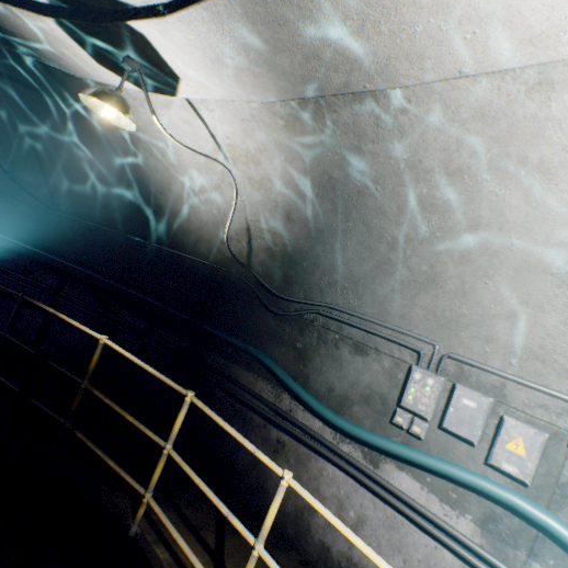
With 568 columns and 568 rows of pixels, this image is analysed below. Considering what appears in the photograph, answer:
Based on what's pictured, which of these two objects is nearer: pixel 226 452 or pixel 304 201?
pixel 304 201

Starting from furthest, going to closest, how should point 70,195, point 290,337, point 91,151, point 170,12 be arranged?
point 70,195, point 91,151, point 290,337, point 170,12

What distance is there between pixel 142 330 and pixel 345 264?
3.31 m

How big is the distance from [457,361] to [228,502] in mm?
2935

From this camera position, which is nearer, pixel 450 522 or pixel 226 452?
pixel 450 522

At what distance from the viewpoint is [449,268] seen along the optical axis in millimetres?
2899

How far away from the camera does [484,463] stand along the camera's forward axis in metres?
2.72

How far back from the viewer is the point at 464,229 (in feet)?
8.77

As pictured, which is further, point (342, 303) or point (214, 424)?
point (214, 424)

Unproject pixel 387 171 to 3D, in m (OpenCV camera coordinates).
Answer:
(0.84, -0.90, 2.86)

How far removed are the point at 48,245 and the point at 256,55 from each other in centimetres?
495

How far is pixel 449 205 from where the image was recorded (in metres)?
2.66

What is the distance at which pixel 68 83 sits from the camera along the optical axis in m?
4.42

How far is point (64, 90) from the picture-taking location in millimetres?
4554

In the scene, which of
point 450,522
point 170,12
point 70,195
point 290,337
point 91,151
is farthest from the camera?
point 70,195

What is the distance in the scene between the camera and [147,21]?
2571 millimetres

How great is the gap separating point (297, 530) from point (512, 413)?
247 cm

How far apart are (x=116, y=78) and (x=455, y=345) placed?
4.14 meters

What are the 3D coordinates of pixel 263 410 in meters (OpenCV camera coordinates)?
(-0.23, 1.50, 4.06)

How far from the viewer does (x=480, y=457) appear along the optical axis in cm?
274

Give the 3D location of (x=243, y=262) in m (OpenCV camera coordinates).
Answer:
(-0.51, -0.26, 4.65)

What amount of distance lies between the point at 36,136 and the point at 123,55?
3.03 m

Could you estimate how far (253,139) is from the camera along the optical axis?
11.8 feet
